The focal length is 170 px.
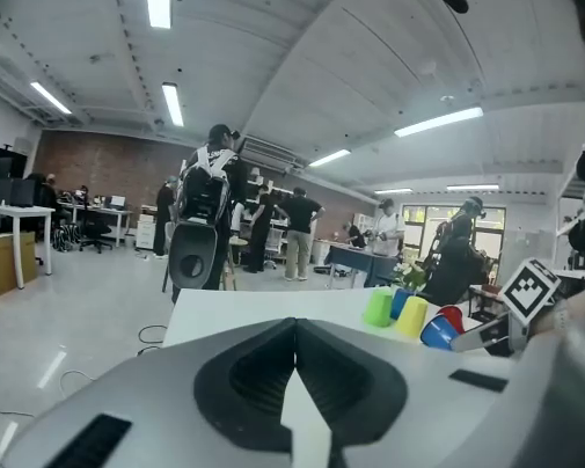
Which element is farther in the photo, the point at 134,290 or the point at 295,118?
the point at 295,118

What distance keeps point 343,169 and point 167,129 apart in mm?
4638

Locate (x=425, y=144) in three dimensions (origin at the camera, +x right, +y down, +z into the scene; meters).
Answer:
(2.429, -1.647, 2.543)

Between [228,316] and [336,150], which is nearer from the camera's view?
[228,316]

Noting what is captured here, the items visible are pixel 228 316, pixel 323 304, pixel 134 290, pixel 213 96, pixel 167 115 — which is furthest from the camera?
pixel 167 115

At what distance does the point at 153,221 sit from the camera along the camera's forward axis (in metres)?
3.076

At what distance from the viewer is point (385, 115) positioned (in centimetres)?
217.9

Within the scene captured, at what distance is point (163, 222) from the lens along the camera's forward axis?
2.786 metres

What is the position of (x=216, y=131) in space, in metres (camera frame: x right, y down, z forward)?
(-0.608, -0.819, 1.217)

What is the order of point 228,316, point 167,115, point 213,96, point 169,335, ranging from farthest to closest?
point 167,115
point 213,96
point 228,316
point 169,335

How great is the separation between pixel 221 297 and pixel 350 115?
3.064 metres

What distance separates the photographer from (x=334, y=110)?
2.380 m

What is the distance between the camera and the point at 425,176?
3.637 meters

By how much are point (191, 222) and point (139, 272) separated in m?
1.814

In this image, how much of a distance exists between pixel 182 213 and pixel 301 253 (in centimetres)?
226.1

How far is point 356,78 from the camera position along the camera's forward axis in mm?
1643

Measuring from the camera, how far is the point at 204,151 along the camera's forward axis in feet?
3.809

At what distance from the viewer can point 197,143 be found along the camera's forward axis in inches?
145.60

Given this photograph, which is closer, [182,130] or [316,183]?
[182,130]

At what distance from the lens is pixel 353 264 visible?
7.237 feet

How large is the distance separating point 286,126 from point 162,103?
241.4 cm

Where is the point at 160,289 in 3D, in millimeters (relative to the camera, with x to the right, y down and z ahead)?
(-1575, 656, 1751)

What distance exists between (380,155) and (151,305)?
462.8 cm
